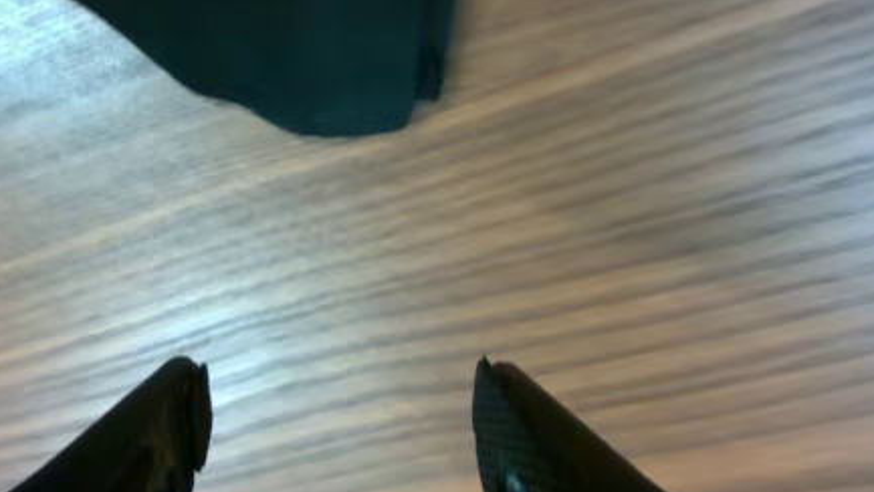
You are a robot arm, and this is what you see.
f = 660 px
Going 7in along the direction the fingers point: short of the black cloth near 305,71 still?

No.

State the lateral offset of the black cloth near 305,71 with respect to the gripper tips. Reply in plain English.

It's 0.3in to the left.

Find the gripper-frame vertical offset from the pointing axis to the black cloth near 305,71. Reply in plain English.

Approximately 1.0in up.

